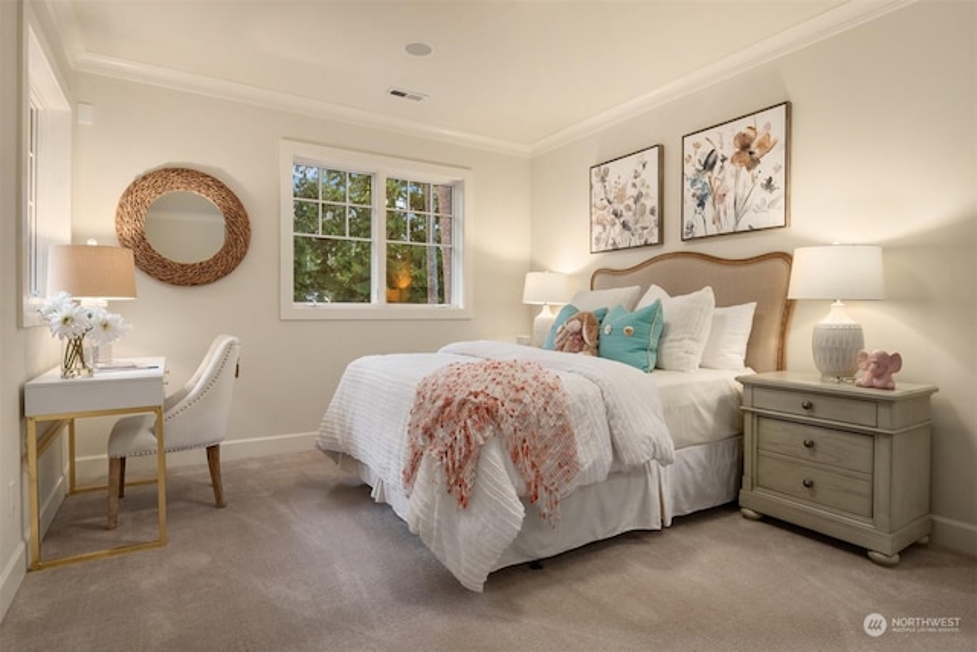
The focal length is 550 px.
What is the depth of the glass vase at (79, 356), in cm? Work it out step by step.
Opposite edges: (77, 335), (77, 377)
Real span ≈ 18.2 cm
Apparent span = 377 − 335 = 42 px
Distance = focal length × real span ÷ apparent span = 550 × 18.2 ÷ 42 = 238.3 cm
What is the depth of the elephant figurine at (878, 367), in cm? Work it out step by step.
Opposite edges: (857, 366), (902, 366)
Real span ≈ 19.2 cm
Apparent span = 902 − 857 = 45 px
Distance = focal length × real span ÷ apparent span = 550 × 19.2 ÷ 45 = 234.7 cm
